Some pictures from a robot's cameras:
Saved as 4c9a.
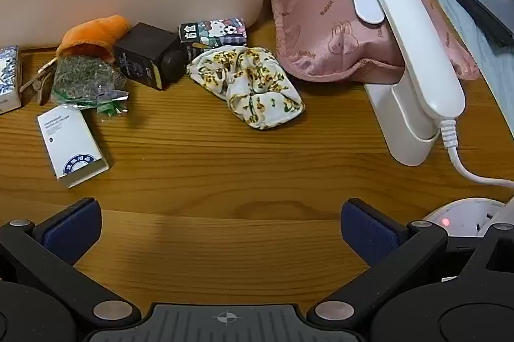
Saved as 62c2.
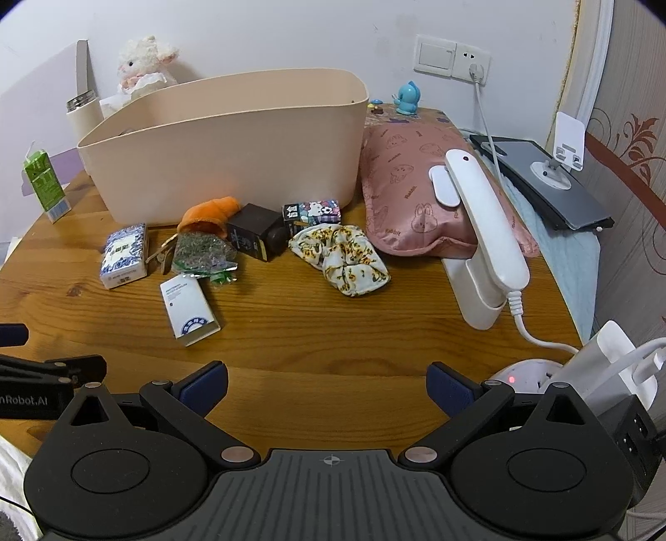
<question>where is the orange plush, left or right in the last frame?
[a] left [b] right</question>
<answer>a</answer>
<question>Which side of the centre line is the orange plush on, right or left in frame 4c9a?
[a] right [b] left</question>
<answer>b</answer>
